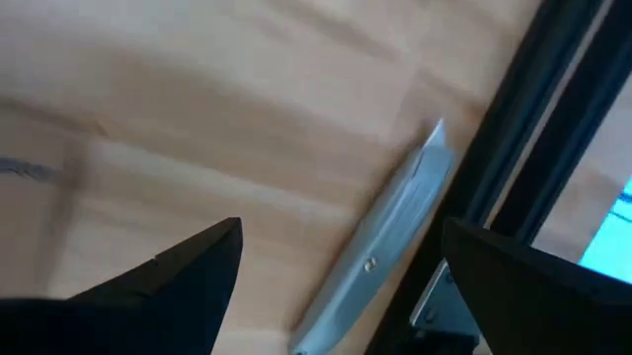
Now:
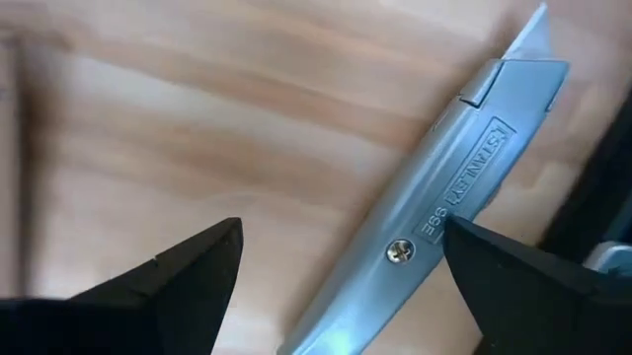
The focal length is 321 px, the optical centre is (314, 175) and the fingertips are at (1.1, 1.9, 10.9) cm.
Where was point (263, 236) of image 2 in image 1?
[262, 270]
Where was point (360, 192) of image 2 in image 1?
[333, 239]
